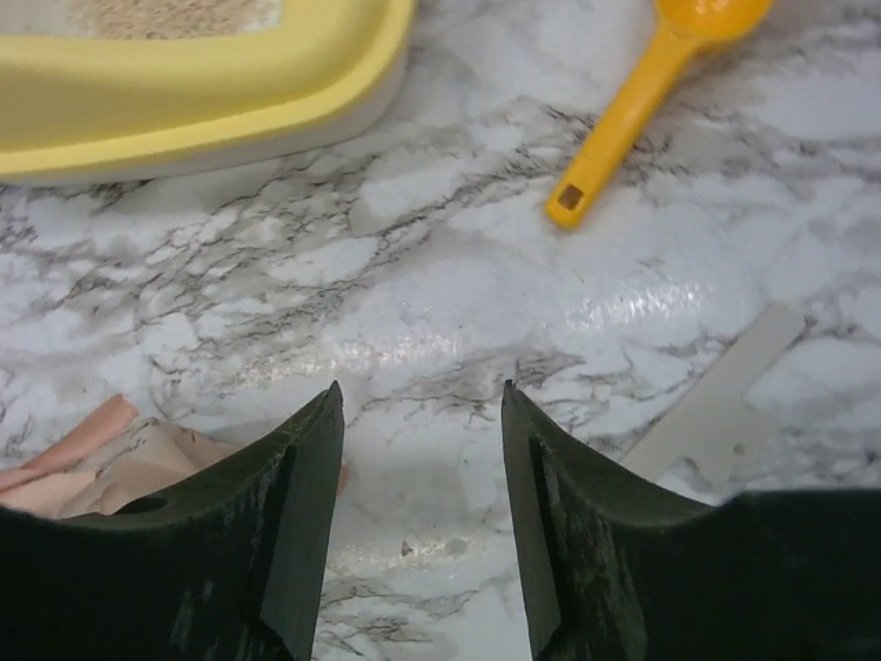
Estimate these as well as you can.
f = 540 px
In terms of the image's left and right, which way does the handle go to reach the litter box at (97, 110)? left
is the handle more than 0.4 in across Yes
